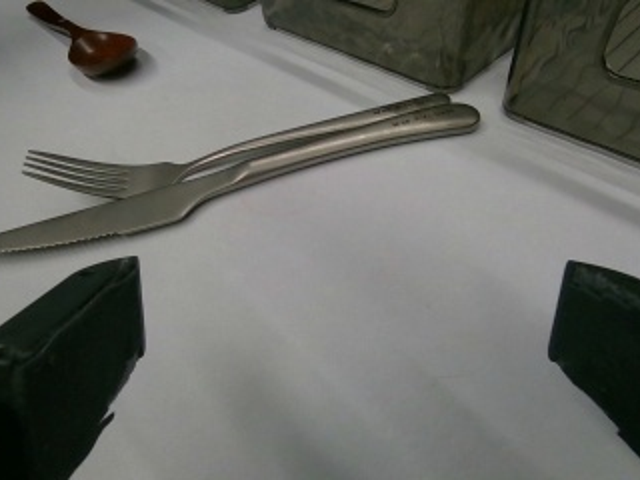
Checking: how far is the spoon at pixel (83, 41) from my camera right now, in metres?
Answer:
Close to 0.267 m.
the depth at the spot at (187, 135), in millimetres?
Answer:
It's about 218 mm away.
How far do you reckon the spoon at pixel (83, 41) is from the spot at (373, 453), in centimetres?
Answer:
About 28.9 cm apart.
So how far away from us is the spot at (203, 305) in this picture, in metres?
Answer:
Around 0.151 m.
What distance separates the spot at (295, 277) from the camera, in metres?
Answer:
Around 0.154 m.
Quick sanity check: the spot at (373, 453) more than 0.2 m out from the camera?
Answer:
nope
